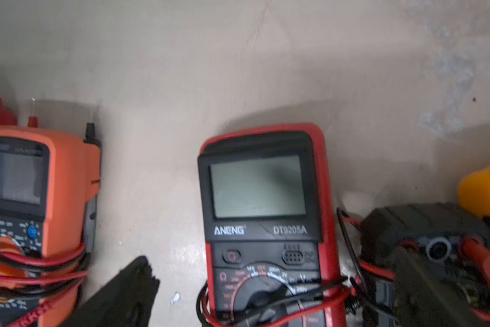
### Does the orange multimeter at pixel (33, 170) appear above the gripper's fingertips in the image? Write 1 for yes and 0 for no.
1

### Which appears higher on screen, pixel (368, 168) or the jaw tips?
pixel (368, 168)

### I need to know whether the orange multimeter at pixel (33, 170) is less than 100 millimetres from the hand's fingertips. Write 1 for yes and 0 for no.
0

